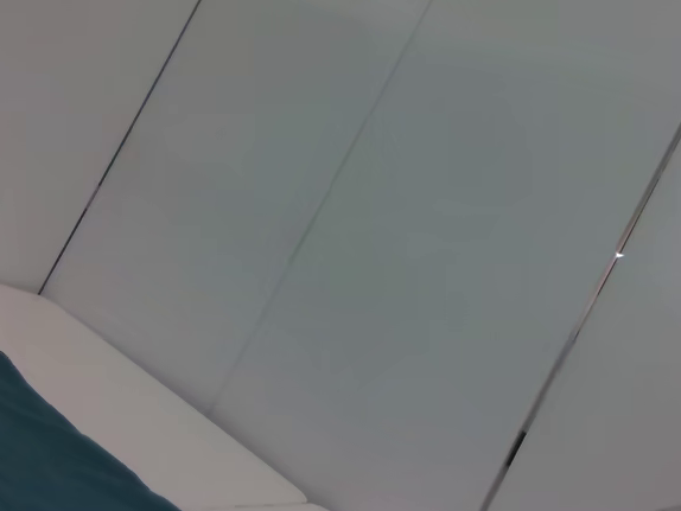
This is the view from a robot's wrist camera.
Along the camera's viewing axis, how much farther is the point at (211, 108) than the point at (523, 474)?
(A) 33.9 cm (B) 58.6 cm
(A) 33.9 cm
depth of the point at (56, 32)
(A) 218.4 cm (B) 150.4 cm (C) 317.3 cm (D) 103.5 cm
(D) 103.5 cm
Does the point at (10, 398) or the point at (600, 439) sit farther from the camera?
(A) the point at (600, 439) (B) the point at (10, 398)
(A) the point at (600, 439)
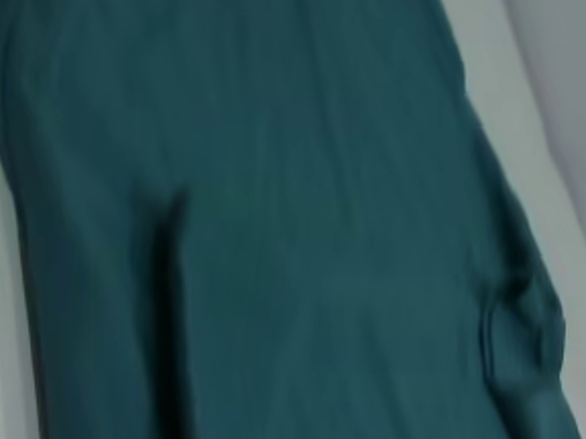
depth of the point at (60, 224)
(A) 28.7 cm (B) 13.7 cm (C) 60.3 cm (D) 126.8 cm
(A) 28.7 cm
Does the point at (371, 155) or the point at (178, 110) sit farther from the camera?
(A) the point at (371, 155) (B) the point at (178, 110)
(A) the point at (371, 155)
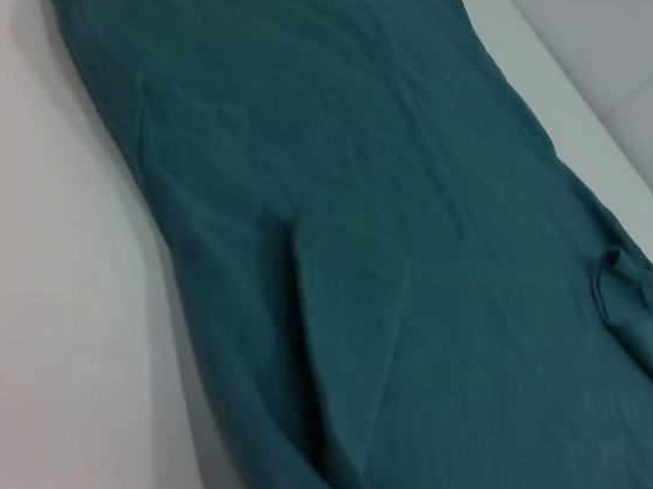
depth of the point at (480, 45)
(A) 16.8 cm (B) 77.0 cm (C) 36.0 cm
(B) 77.0 cm
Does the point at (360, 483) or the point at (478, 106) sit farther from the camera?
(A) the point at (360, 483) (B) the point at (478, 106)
(B) the point at (478, 106)
